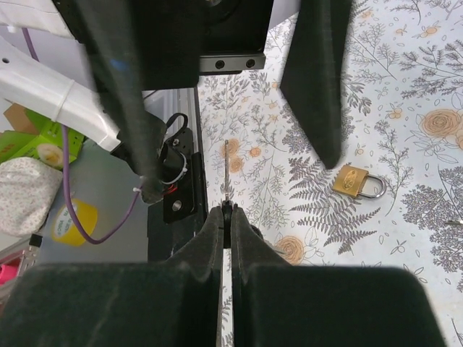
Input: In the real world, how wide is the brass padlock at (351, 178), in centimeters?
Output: 3.5 cm
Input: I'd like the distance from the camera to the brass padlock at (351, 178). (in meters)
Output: 0.347 m
